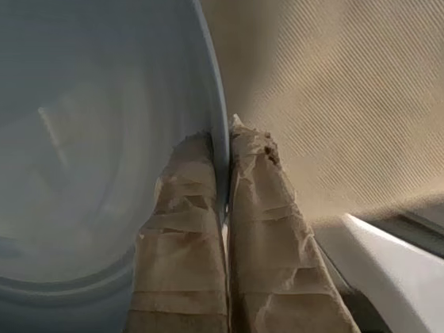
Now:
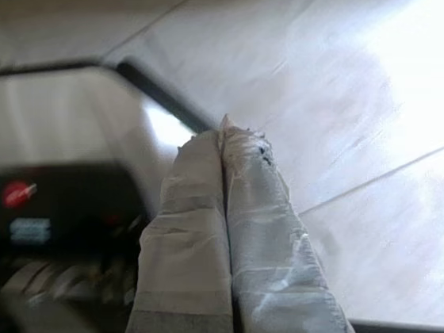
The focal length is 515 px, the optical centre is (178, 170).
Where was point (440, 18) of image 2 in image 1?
out of view
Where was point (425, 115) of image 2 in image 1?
out of view
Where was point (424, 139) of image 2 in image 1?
out of view
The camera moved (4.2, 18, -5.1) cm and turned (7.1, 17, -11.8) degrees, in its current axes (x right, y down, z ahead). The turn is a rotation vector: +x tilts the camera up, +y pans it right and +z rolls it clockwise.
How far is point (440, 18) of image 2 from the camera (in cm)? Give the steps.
Match in image 1: out of view, so can't triangulate
Estimated depth ≈ 63.5 cm
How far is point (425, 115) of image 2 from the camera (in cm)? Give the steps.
Match in image 1: out of view, so can't triangulate
Estimated depth ≈ 67.2 cm
